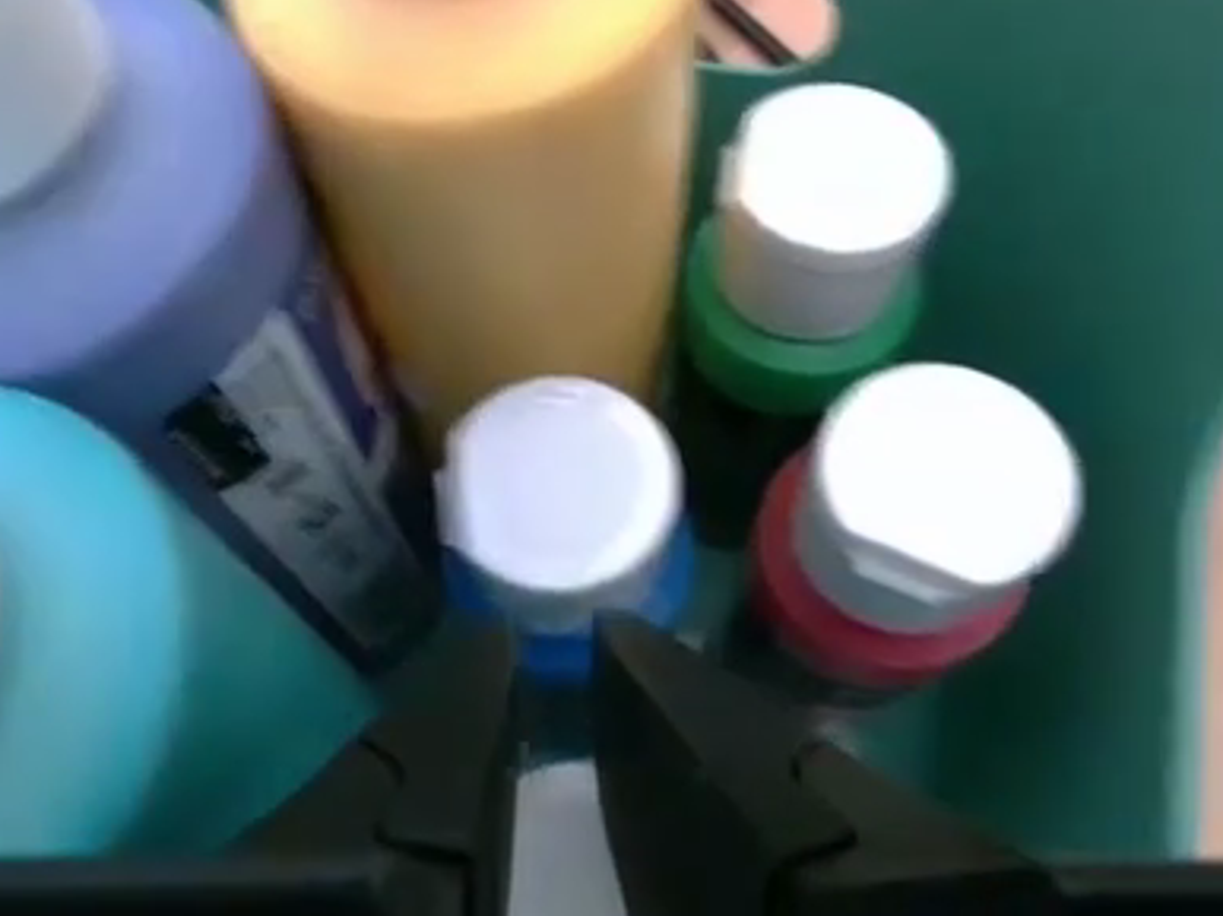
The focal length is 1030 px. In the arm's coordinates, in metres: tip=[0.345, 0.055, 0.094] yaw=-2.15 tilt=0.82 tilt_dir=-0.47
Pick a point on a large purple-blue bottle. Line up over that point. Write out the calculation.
Large purple-blue bottle: pixel (49, 239)
Going straight down, the gripper lands at: (576, 810)
Offset right in the picture ≈ -0.041 m
Offset up in the picture ≈ 0.027 m
Picture right, in the arm's axes = (cos(yaw), sin(yaw)) = (cos(-2.15), sin(-2.15)) = (-0.547, -0.837)
Picture up, in the arm's axes = (-sin(yaw), cos(yaw)) = (0.837, -0.547)
Move = offset right × picture right + offset up × picture up = -0.041 × (-0.547, -0.837) + 0.027 × (0.837, -0.547) = (0.045, 0.020) m
Goal = tip + move = (0.345, 0.055) + (0.045, 0.020) = (0.390, 0.075) m
Length of the move = √(0.045² + 0.020²) = 0.049 m
Lined up to begin with (within 0.02 m)? 0.049 ≥ 0.02, so no
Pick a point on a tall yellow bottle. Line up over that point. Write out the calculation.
Tall yellow bottle: pixel (464, 30)
Going straight down, the gripper lands at: (576, 810)
Offset right in the picture ≈ -0.005 m
Offset up in the picture ≈ 0.046 m
Picture right, in the arm's axes = (cos(yaw), sin(yaw)) = (cos(-2.15), sin(-2.15)) = (-0.547, -0.837)
Picture up, in the arm's axes = (-sin(yaw), cos(yaw)) = (0.837, -0.547)
Move = offset right × picture right + offset up × picture up = -0.005 × (-0.547, -0.837) + 0.046 × (0.837, -0.547) = (0.041, -0.021) m
Goal = tip + move = (0.345, 0.055) + (0.041, -0.021) = (0.386, 0.034) m
Length of the move = √(0.041² + (-0.021)²) = 0.046 m
Lined up to begin with (within 0.02 m)? 0.046 ≥ 0.02, so no
